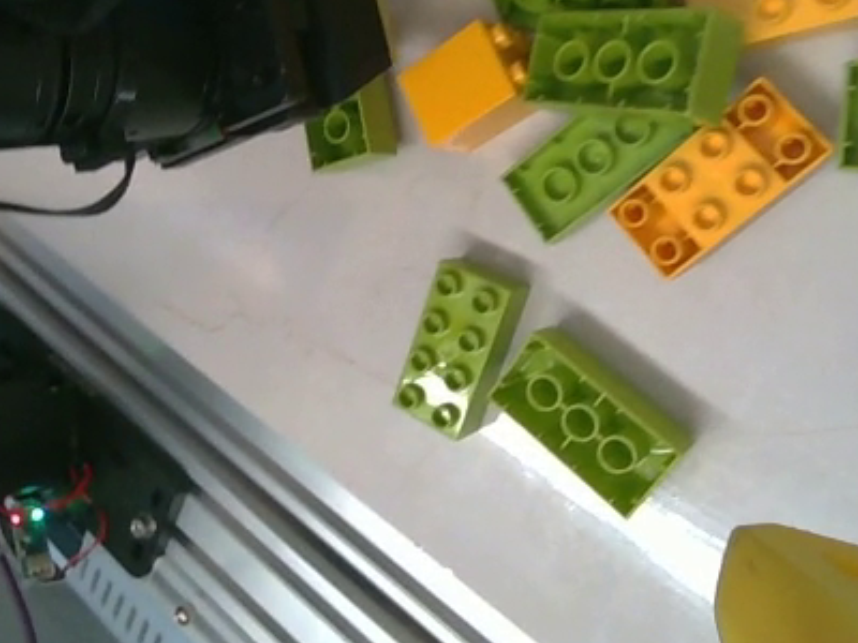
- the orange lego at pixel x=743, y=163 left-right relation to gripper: right
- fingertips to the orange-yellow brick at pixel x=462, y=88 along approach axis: 228 mm
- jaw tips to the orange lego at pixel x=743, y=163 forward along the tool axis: 178 mm
